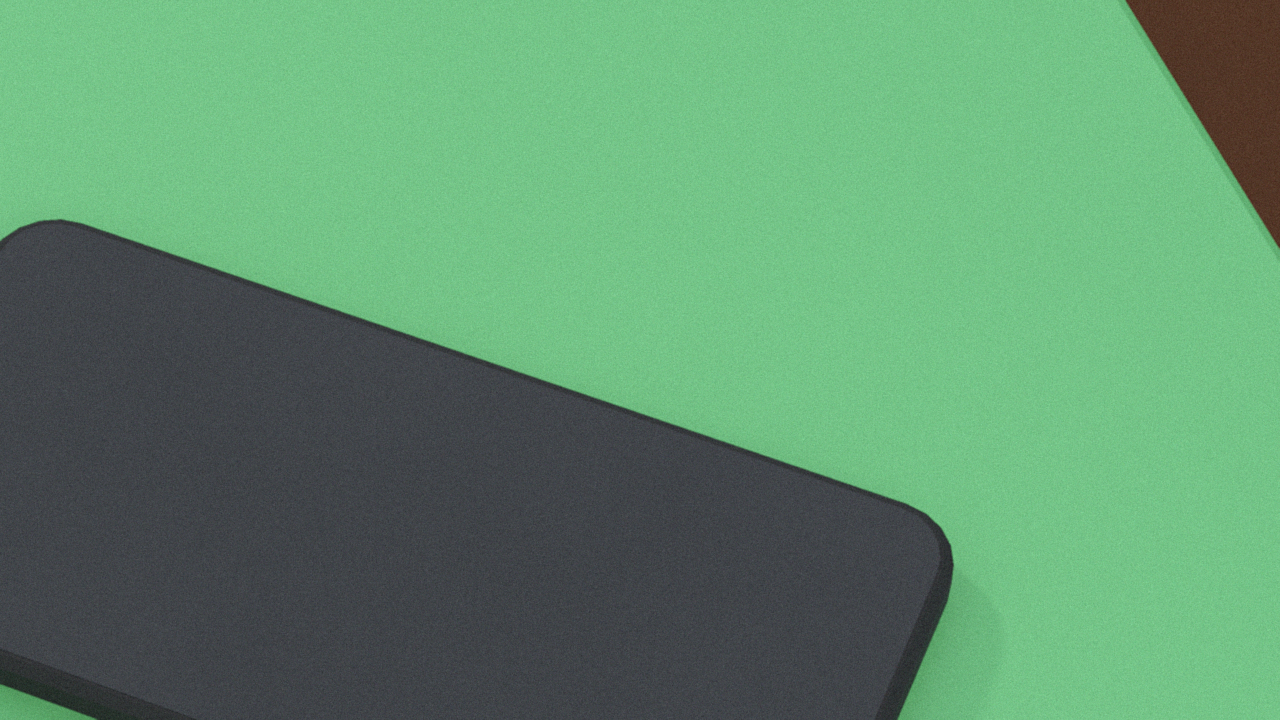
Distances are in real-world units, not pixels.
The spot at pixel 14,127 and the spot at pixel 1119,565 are 18.0 centimetres apart.
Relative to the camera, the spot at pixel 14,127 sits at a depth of 72.6 centimetres.
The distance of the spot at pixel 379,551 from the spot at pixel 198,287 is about 5.3 centimetres.
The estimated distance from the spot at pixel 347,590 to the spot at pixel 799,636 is 6.4 centimetres.
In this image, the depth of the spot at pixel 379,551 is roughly 67.6 centimetres.
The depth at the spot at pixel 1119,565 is 68.5 centimetres.
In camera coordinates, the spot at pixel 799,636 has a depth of 66.9 centimetres.
